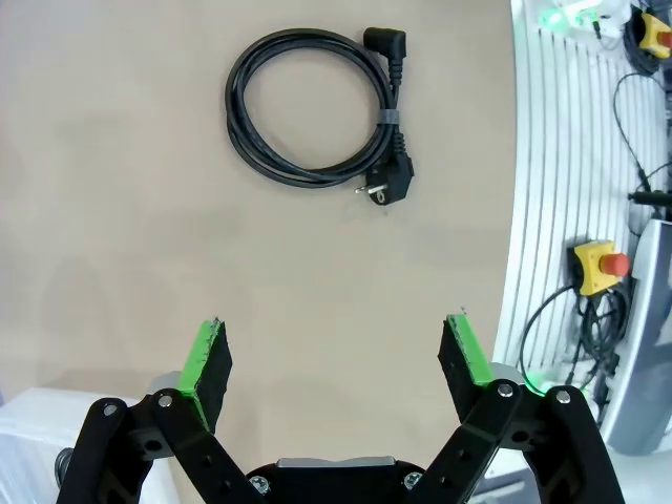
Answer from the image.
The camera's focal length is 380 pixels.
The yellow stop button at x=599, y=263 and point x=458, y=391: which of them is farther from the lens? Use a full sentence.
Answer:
Of the yellow stop button at x=599, y=263 and point x=458, y=391, the camera is farther from the yellow stop button at x=599, y=263.
